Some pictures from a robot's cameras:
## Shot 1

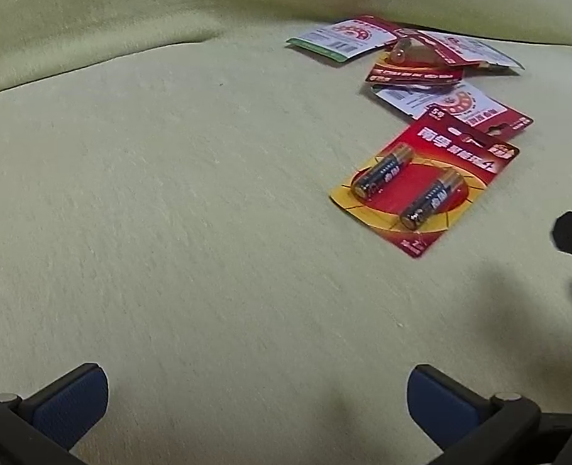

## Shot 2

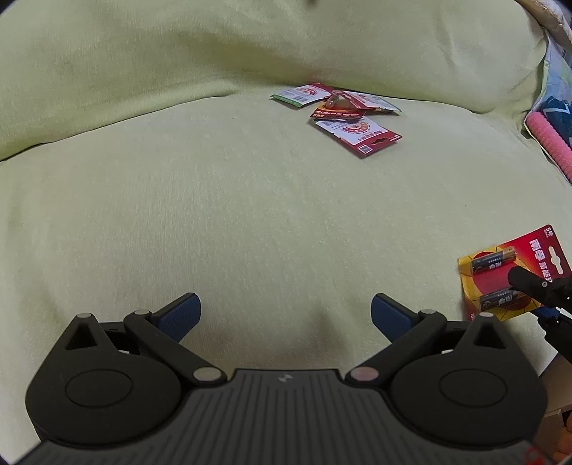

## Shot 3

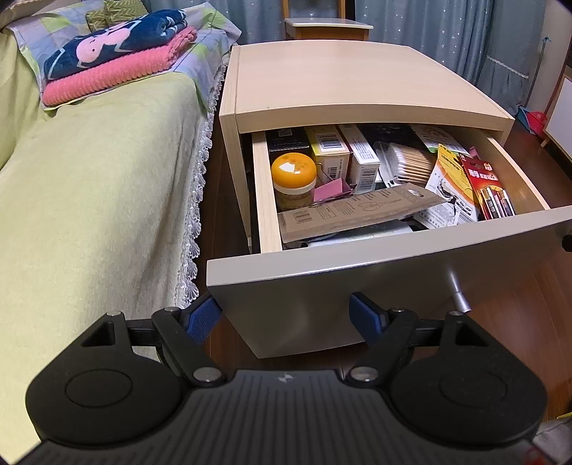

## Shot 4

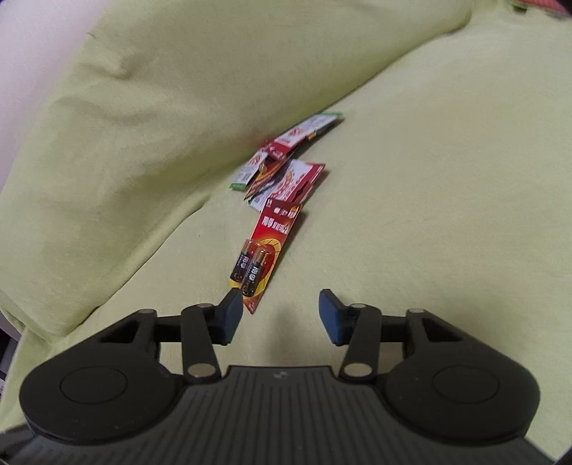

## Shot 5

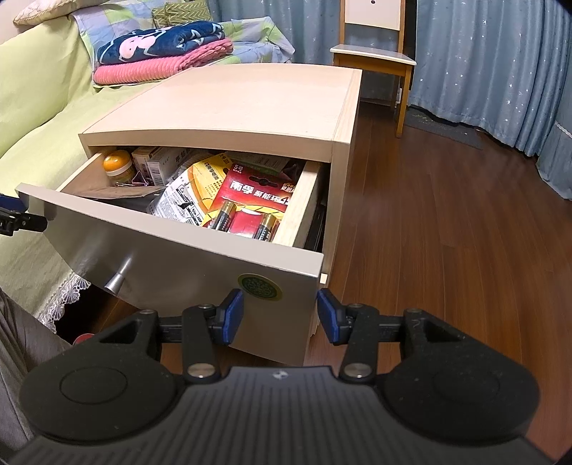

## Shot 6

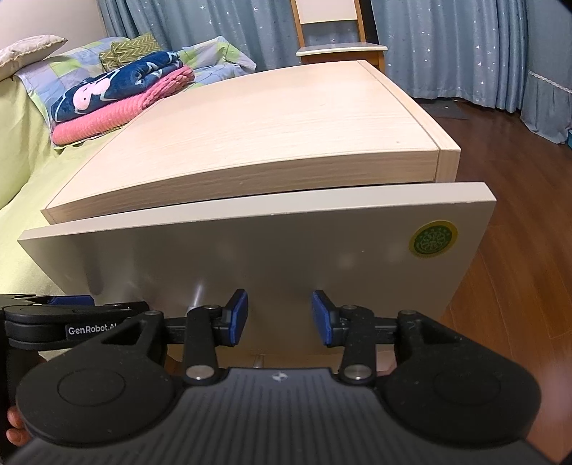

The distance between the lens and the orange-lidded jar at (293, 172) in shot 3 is 24 centimeters.
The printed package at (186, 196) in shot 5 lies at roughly 28 centimeters from the camera.
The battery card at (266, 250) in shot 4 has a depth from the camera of 27 centimeters.
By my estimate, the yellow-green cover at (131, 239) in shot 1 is 26 centimeters from the camera.
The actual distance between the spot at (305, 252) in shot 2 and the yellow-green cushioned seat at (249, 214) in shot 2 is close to 7 centimeters.
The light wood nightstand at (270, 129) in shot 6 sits 20 centimeters from the camera.
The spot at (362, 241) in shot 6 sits 11 centimeters from the camera.
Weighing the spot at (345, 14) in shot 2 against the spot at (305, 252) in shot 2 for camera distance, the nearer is the spot at (305, 252) in shot 2.
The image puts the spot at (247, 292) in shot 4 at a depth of 26 centimeters.
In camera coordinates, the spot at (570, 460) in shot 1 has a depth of 6 centimeters.
